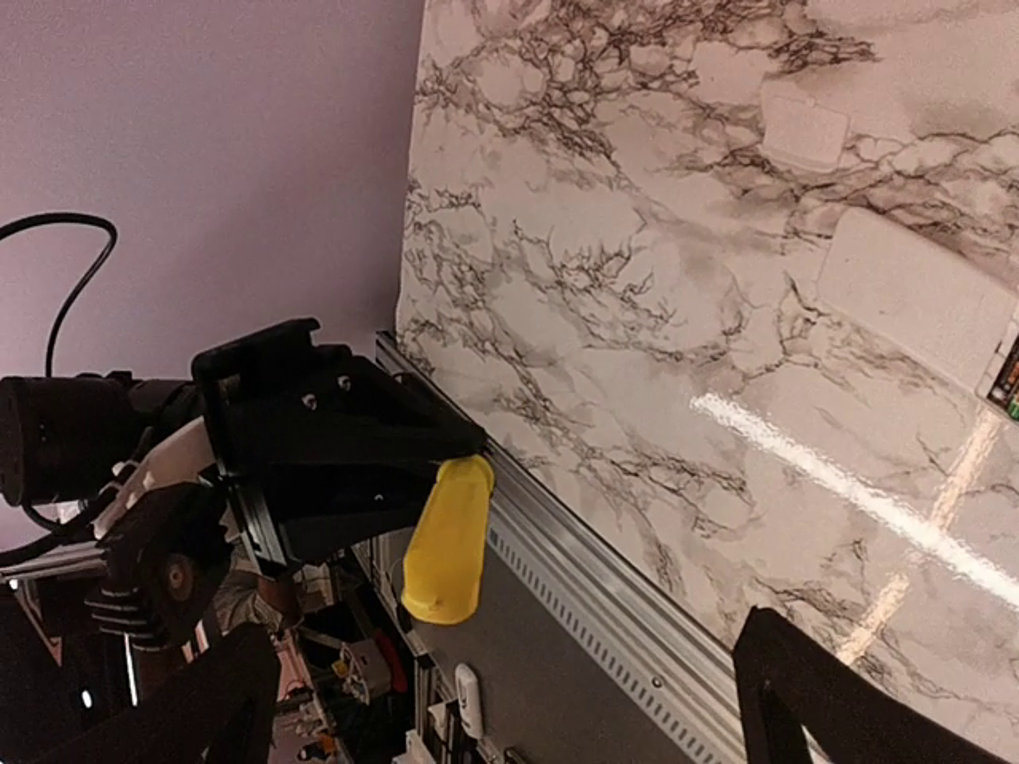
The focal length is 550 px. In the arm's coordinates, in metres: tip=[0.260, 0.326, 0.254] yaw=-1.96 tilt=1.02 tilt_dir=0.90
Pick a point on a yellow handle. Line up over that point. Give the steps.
Yellow handle: at (440, 548)
Spot straight below the gripper: (912, 418)
Offset right in the picture ≈ -0.036 m
Offset up in the picture ≈ 0.005 m (measured parallel to the ground, though from here the point appears below the landing spot)
Picture right, in the arm's axes = (cos(yaw), sin(yaw)) = (cos(-1.96), sin(-1.96)) = (-0.379, -0.925)
Picture up, in the arm's axes = (-sin(yaw), cos(yaw)) = (0.925, -0.379)
Move = offset right × picture right + offset up × picture up = -0.036 × (-0.379, -0.925) + 0.005 × (0.925, -0.379) = (0.018, 0.031) m
Goal = tip + move = (0.260, 0.326) + (0.018, 0.031) = (0.278, 0.357) m
Length of the move = √(0.018² + 0.031²) = 0.036 m
Lined up before the move (within 0.02 m)? 0.036 ≥ 0.02, so no
